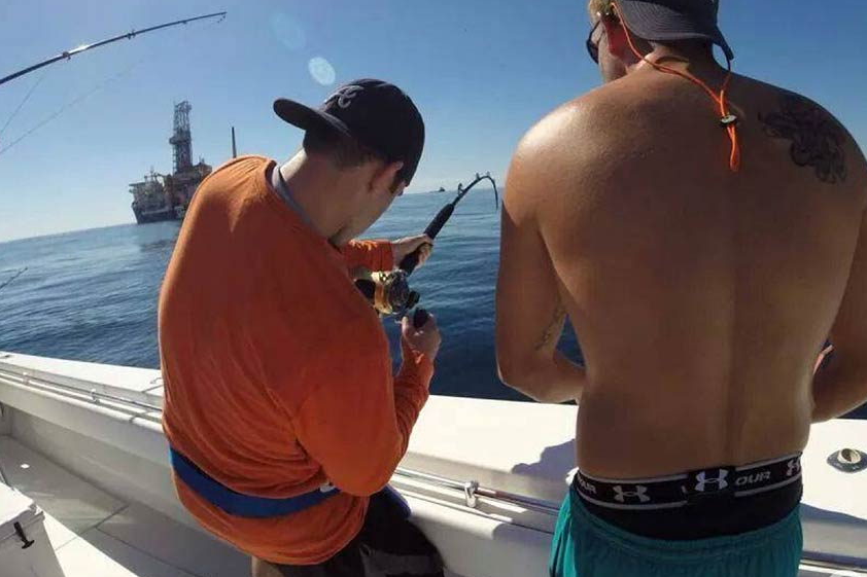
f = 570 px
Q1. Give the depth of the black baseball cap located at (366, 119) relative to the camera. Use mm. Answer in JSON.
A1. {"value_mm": 990}

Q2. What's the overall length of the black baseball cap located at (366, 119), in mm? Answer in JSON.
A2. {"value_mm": 268}

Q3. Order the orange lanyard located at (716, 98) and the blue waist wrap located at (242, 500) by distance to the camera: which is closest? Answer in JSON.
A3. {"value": "orange lanyard"}

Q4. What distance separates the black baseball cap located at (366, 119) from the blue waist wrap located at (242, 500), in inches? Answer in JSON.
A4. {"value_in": 28}

